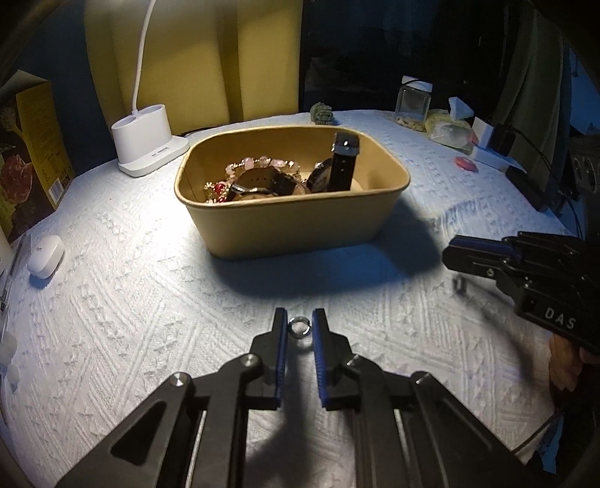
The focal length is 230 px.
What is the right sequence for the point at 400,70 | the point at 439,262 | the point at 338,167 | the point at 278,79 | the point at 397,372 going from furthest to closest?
the point at 400,70
the point at 278,79
the point at 439,262
the point at 338,167
the point at 397,372

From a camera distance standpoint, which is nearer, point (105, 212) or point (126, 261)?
point (126, 261)

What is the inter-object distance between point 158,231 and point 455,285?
0.26 metres

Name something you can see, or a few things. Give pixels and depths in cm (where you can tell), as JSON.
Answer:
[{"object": "tan box", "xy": [293, 229], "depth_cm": 14.2}, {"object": "jar", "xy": [413, 101], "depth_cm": 34.3}, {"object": "white case", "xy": [45, 255]}, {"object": "silver ring", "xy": [299, 325]}]

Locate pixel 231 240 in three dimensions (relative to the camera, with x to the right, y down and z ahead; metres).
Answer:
(-0.041, -0.010, 0.141)

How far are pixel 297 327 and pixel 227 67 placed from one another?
41.7 cm

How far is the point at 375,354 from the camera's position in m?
0.12

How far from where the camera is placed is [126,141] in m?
0.23

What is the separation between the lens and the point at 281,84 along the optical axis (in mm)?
325

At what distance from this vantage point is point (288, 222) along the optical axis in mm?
135

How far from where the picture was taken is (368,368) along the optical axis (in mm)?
73

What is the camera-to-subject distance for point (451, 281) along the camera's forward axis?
0.15 metres

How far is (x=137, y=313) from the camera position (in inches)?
5.03

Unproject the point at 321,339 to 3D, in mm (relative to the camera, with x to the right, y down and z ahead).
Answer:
(11, 35, 93)

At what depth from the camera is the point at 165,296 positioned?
13.9cm

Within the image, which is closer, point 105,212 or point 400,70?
point 105,212

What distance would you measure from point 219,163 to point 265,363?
0.602 ft

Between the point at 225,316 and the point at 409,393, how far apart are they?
11.0cm
